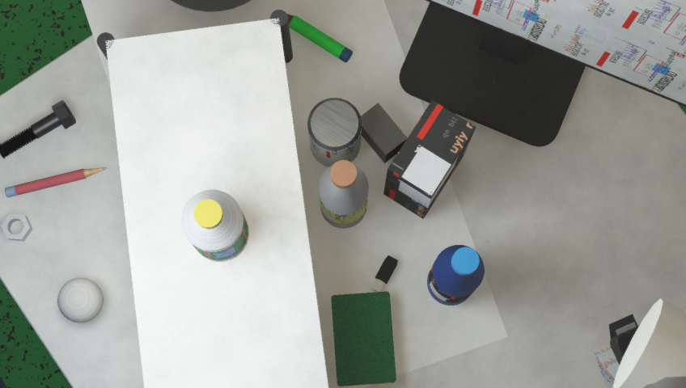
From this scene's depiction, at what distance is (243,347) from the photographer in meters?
1.620

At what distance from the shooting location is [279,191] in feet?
5.413

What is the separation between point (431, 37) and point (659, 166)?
340 millimetres

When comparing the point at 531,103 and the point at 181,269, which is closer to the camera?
the point at 181,269

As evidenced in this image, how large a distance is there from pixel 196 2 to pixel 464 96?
1.217 ft

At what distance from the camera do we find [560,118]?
182.9cm

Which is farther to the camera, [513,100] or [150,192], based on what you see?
[513,100]

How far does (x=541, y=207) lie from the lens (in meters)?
1.821

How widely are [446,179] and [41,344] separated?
104.3 centimetres

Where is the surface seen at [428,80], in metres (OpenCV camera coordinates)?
(0.111, -0.148, 1.838)

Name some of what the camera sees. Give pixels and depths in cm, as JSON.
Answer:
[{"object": "plug", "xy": [384, 273], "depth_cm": 179.2}, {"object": "bottle", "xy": [455, 275], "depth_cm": 161.0}]

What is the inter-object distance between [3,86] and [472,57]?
1082mm

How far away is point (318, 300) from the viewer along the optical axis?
1.800 metres

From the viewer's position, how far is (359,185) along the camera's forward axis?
5.425 ft

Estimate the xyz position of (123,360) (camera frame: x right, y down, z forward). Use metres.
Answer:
(-0.278, 0.210, 1.788)

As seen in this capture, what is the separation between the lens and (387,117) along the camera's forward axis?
178.3 cm

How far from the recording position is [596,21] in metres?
1.537
